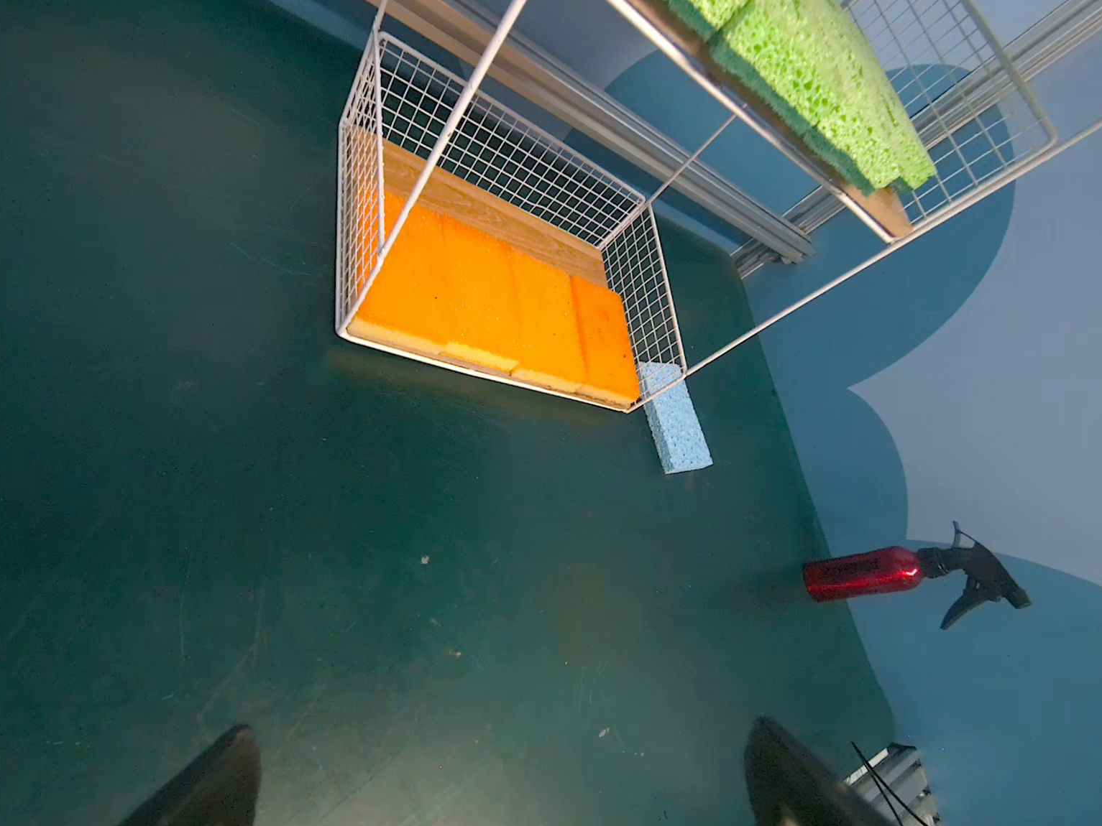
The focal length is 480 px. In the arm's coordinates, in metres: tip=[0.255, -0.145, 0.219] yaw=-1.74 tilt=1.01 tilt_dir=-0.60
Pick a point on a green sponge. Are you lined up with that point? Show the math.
Green sponge: pixel (783, 37)
Going straight down, the gripper lands at: (276, 713)
Offset right in the image ≈ 0.082 m
Offset up in the image ≈ 0.208 m
Image right, in the arm's axes = (cos(yaw), sin(yaw)) = (cos(-1.74), sin(-1.74)) = (-0.168, -0.986)
Image up, in the arm's axes = (-sin(yaw), cos(yaw)) = (0.986, -0.168)
Move = offset right × image right + offset up × image up = 0.082 × (-0.168, -0.986) + 0.208 × (0.986, -0.168) = (0.191, -0.116) m
New position = tip + move = (0.255, -0.145) + (0.191, -0.116) = (0.446, -0.261) m
Length of the move = √(0.191² + (-0.116)²) = 0.223 m
Lined up (within 0.02 m)? 0.223 ≥ 0.02, so no
